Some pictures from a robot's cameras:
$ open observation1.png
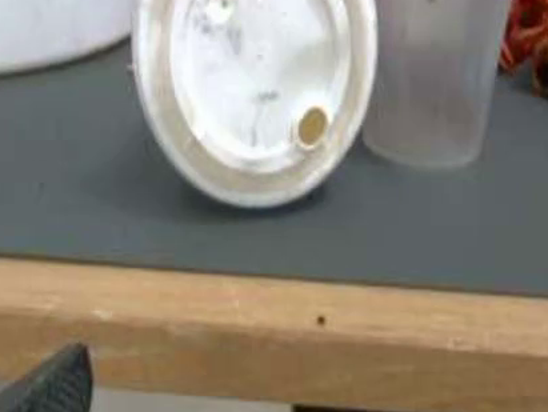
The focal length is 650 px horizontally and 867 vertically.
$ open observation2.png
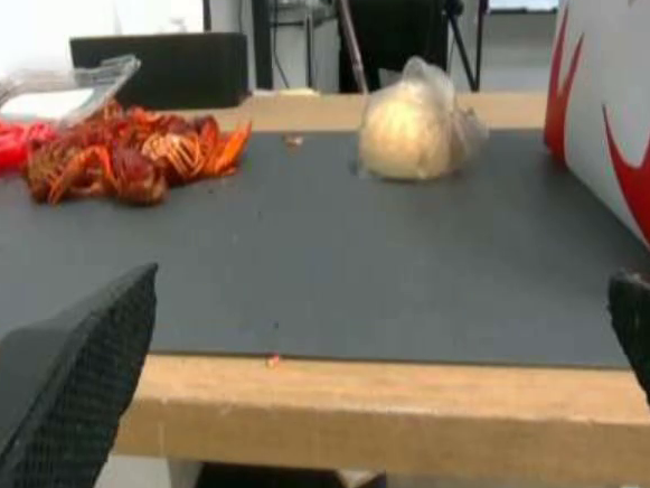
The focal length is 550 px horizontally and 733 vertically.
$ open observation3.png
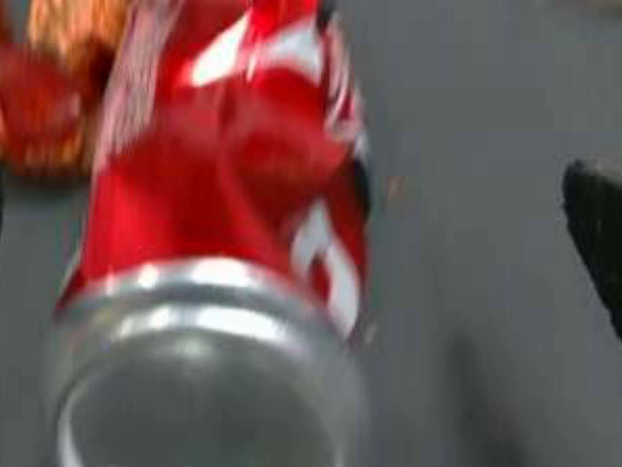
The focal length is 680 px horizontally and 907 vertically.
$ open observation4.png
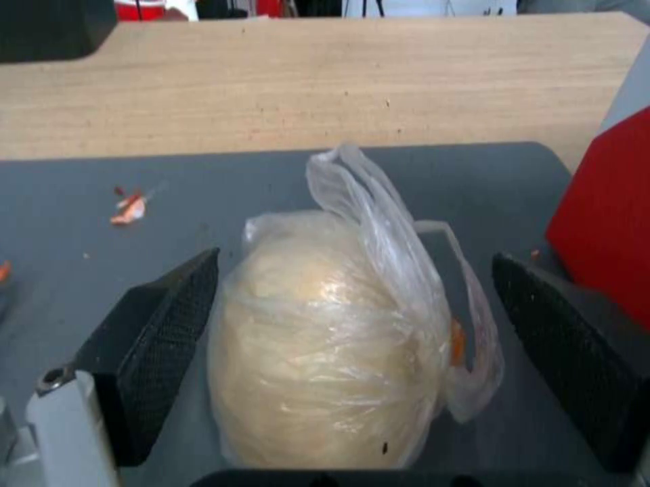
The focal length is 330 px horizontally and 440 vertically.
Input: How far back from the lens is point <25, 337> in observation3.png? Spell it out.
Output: One hundred fifty-eight millimetres.
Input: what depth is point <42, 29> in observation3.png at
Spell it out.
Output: One hundred ninety-seven millimetres.
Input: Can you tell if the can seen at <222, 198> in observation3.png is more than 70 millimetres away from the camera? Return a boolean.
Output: True
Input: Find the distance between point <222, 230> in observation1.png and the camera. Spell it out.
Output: Two hundred forty-four millimetres.
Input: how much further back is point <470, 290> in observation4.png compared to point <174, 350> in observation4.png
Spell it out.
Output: Seventy millimetres.
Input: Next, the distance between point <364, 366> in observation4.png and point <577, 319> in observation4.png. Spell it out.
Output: Fifty-five millimetres.
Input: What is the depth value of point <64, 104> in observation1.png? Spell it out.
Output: Three hundred forty millimetres.
